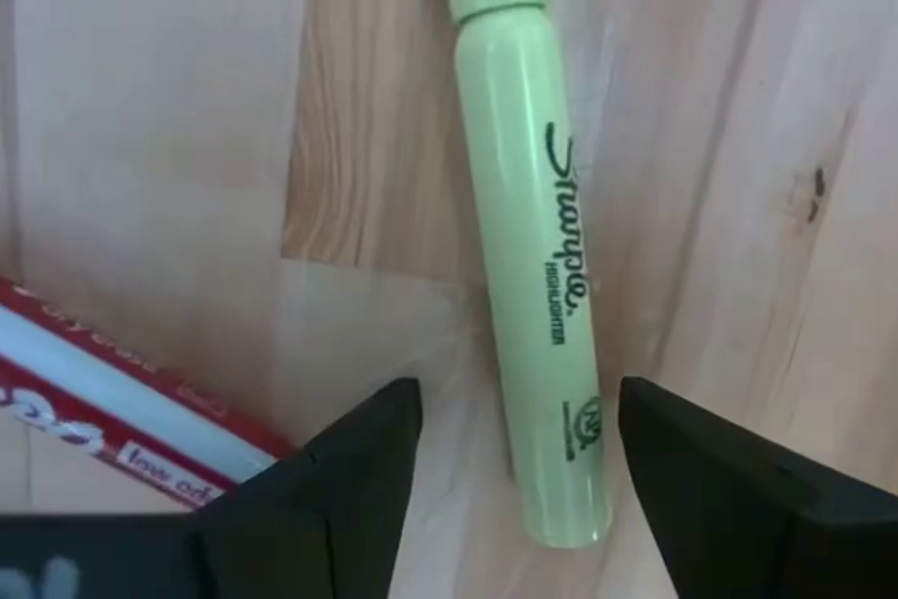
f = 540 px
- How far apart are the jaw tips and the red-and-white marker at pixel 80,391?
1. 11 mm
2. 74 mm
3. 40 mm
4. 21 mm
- 2
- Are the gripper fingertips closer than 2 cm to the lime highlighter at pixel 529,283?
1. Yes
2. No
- 2
